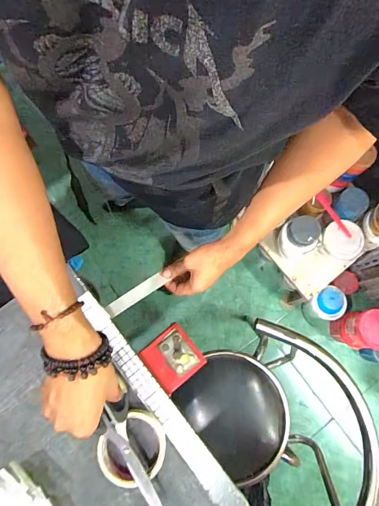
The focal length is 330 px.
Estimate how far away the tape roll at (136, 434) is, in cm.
45.8
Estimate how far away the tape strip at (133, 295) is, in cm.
55.6
